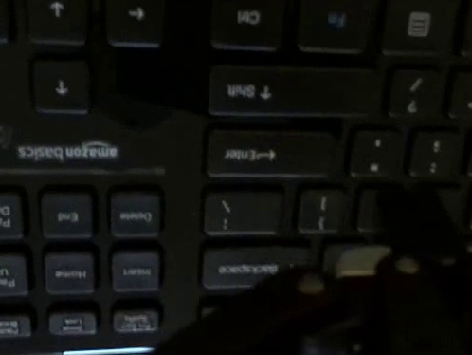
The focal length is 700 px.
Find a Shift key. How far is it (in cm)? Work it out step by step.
Pixel: (292, 92)
Edge pixels: (211, 91), (377, 93)
Apparent size = √((377 − 211)² + (93 − 91)²) = 166 px
Real size ≈ 4.8 cm
Depth = focal length × real size / apparent size = 700 × 4.8 / 166 = 20.2 cm
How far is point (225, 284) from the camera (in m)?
0.219
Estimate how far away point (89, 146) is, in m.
0.195
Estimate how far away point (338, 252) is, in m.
0.222
